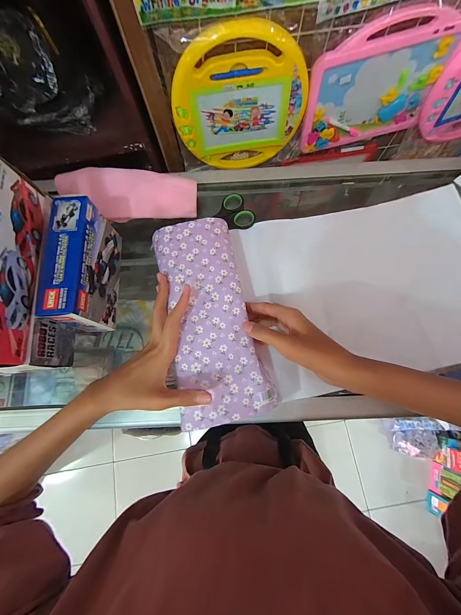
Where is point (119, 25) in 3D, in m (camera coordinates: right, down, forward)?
(-0.184, -0.464, 0.403)

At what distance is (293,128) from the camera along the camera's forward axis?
1.874 ft

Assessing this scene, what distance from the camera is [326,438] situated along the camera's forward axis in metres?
1.21

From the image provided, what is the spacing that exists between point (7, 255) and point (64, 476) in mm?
1478

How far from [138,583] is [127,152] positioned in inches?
30.34

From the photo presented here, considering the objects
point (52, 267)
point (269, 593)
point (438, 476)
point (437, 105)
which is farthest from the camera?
point (438, 476)

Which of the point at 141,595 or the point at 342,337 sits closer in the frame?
the point at 141,595

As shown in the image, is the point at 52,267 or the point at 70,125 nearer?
the point at 52,267

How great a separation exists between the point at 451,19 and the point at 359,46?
0.16 meters

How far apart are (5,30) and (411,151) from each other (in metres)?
0.98

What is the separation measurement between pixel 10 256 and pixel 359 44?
66.5 cm

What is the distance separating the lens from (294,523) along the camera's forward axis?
22.6 centimetres

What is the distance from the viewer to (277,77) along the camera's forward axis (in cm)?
46.9

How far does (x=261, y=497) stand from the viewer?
0.26 metres

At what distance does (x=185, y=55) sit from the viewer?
438 millimetres

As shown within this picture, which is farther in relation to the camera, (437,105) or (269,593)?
(437,105)

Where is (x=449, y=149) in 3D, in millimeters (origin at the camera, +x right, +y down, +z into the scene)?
(655, -470, 731)

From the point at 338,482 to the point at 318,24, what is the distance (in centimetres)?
157.1

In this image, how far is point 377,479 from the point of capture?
1169 mm

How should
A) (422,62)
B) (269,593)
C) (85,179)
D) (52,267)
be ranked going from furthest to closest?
(422,62) → (85,179) → (52,267) → (269,593)

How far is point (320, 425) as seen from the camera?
1.23 meters

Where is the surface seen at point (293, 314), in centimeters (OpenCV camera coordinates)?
(7.1, 0.8, 27.7)

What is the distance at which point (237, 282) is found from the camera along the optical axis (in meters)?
0.31
